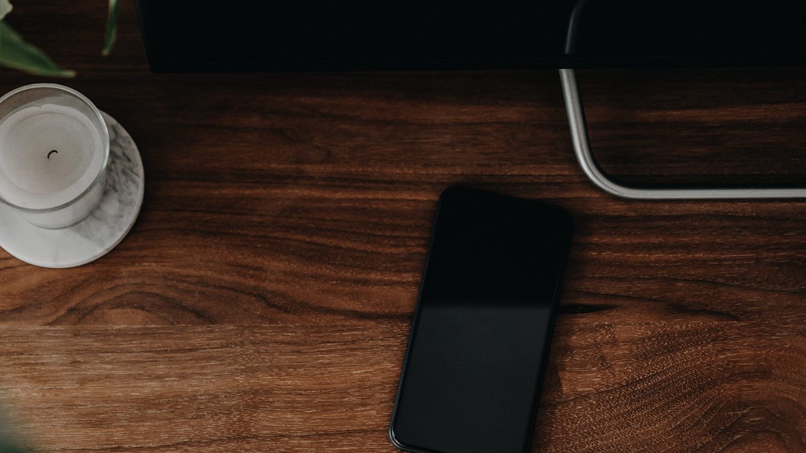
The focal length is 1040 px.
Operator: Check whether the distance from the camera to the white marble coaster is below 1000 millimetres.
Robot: yep
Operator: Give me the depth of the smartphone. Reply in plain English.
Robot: From the lens, the smartphone is about 559 millimetres away.
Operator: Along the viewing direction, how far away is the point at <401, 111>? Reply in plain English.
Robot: From the lens, the point at <401, 111> is about 588 millimetres away.
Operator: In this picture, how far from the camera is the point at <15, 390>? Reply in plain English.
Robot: From the viewpoint of this photo, the point at <15, 390> is 547 millimetres away.
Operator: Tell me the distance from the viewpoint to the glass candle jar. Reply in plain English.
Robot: The glass candle jar is at a depth of 545 millimetres.
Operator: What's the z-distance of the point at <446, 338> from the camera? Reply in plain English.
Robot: Measured from the camera, the point at <446, 338> is 555 millimetres away.
